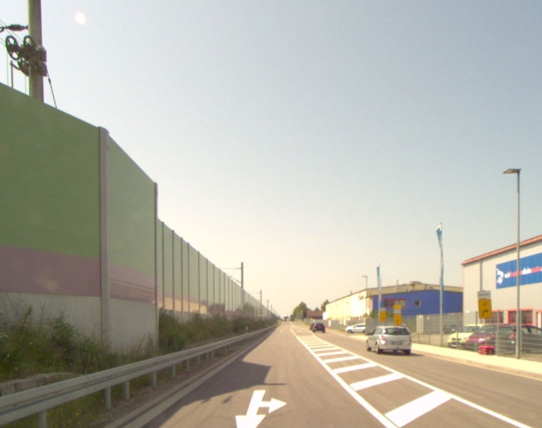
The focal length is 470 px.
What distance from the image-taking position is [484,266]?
41793 millimetres

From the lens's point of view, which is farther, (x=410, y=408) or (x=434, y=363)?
(x=434, y=363)

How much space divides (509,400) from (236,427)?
6.25 metres

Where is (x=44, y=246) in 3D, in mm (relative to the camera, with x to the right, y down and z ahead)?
(-5329, 811, 11298)

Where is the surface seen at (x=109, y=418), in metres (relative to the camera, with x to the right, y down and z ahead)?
(-2.88, 3.58, 7.74)

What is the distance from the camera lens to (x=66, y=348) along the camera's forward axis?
10.0m

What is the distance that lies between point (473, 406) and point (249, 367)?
9950 millimetres

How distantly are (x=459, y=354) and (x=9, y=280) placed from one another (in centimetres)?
1932

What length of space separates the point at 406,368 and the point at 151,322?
30.6 ft

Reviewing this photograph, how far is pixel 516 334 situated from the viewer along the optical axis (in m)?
18.1

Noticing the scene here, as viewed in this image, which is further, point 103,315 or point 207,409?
point 103,315

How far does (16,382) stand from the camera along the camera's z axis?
26.9ft

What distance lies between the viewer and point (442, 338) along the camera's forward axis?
28.5 meters

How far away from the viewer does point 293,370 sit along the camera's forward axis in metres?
15.3

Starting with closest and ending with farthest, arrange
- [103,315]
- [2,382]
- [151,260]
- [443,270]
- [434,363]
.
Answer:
[2,382] < [103,315] < [151,260] < [434,363] < [443,270]

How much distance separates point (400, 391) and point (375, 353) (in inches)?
556

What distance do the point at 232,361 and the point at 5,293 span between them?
479 inches

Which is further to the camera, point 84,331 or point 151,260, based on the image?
point 151,260

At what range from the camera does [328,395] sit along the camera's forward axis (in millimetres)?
9916

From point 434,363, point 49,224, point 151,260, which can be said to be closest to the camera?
point 49,224

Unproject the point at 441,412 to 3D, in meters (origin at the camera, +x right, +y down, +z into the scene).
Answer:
(3.10, 3.55, 7.80)

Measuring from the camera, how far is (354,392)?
397 inches

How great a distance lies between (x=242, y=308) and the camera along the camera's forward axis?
67070 millimetres
